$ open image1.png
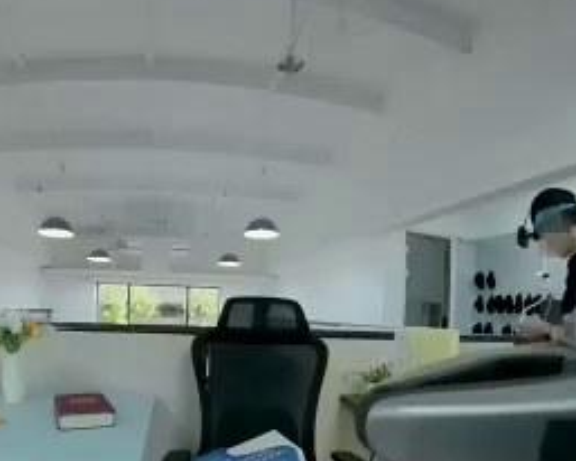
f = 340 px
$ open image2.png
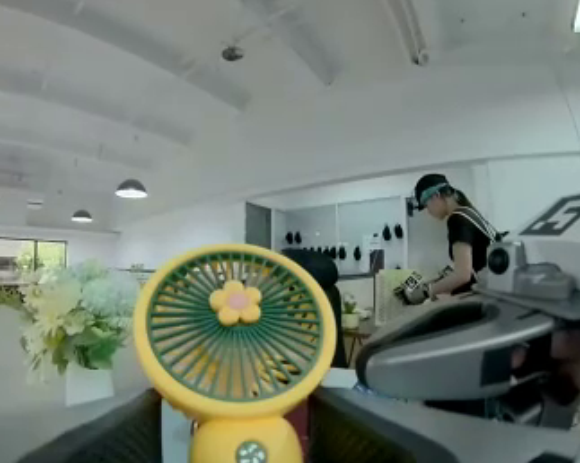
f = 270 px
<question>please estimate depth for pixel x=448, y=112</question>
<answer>around 10 feet</answer>
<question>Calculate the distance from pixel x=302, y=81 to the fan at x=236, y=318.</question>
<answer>around 14 feet</answer>
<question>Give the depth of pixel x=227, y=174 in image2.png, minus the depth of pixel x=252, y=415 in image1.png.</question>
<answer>11 feet</answer>
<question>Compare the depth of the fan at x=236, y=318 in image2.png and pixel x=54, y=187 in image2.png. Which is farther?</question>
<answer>pixel x=54, y=187 in image2.png</answer>
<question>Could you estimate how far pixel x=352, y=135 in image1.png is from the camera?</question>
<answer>around 16 feet</answer>
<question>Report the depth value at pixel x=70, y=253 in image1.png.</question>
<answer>around 19 feet</answer>
